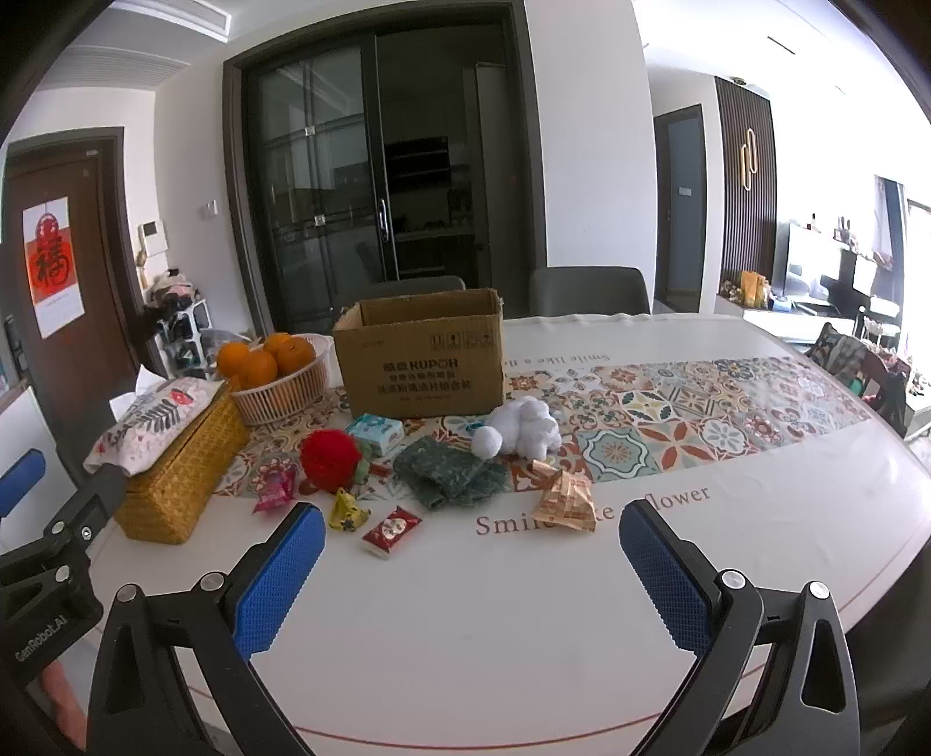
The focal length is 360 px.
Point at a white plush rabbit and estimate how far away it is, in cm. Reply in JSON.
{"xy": [522, 426], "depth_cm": 41.6}
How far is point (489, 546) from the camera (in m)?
0.329
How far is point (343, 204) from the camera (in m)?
1.501
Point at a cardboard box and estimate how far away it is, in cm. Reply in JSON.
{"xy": [425, 355], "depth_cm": 47.3}
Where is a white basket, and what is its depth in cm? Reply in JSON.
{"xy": [279, 400], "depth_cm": 53.5}
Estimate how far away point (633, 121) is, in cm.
119.3
